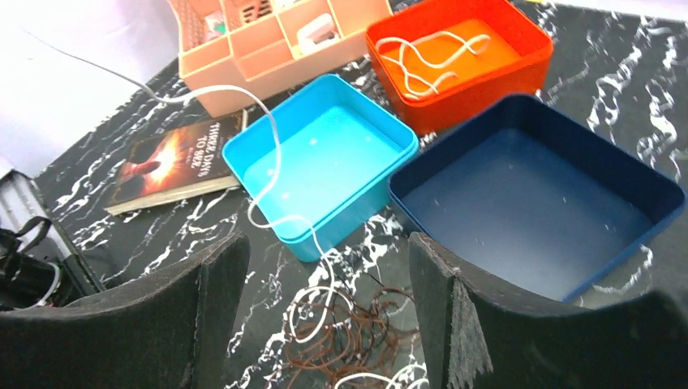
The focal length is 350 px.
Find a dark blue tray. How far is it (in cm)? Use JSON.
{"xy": [543, 204], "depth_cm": 35.7}
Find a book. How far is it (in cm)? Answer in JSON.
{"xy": [175, 169], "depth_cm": 51.7}
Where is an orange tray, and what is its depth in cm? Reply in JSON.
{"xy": [500, 72], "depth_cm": 39.9}
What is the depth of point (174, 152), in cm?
54.1
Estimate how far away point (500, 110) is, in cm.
38.4
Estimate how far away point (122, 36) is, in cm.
67.0
